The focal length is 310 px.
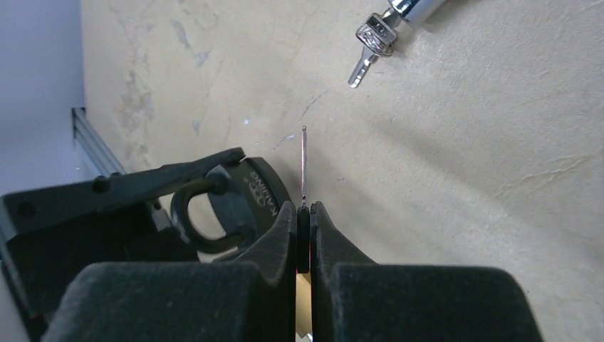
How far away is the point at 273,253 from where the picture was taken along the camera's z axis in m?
0.085

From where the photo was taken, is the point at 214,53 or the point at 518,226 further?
the point at 214,53

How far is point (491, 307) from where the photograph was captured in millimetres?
31

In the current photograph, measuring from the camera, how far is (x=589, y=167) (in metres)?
0.134

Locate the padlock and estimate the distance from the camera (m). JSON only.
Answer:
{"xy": [242, 199], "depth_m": 0.180}

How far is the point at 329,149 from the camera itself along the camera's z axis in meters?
0.223

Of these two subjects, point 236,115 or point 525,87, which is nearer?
point 525,87

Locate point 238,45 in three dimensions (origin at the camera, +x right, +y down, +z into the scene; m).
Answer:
(-0.058, -0.110, 0.261)

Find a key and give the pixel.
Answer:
(304,160)

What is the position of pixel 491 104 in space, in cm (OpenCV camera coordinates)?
(9.1, -3.6, 15.2)

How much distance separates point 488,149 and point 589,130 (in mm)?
39

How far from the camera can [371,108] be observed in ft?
0.640

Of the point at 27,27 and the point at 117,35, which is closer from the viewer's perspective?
the point at 117,35

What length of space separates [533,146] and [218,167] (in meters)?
0.166

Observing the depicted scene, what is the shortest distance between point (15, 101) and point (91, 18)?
214mm

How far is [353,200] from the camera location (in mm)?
219

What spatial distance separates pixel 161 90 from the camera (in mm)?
363

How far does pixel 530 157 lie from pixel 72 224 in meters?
0.238

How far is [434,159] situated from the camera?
17.7 cm
